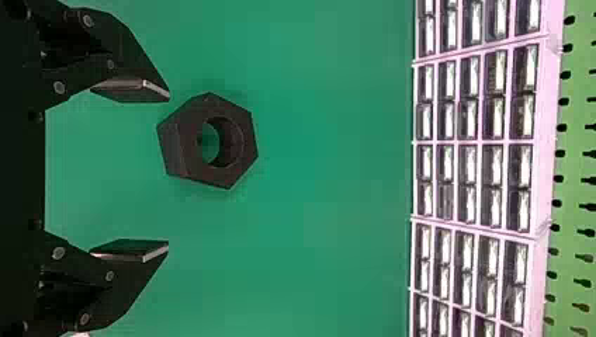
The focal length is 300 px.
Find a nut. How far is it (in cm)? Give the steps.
Position in the image: (243, 150)
Endpoints: (159, 126), (256, 151)
Span in pixels = √((256 - 159)² + (151 - 126)²) = 100 px
Real span ≈ 9.7 cm
Distance from the camera = focal length × real span / span in pixels = 300 × 9.7 / 100 = 29.1 cm
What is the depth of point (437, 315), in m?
0.638
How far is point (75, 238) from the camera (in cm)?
27.3
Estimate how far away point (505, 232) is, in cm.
53.7
